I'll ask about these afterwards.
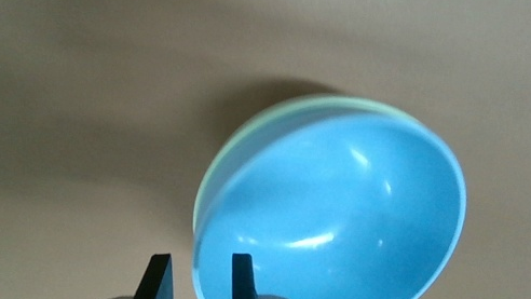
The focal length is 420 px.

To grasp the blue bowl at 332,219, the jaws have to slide right.
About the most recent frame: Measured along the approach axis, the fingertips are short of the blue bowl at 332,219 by three inches.
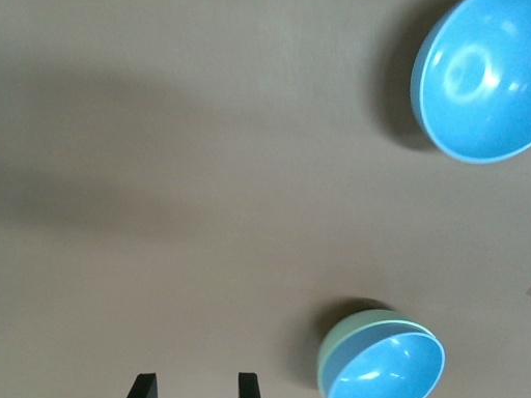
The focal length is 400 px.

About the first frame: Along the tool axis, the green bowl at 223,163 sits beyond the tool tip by two inches.
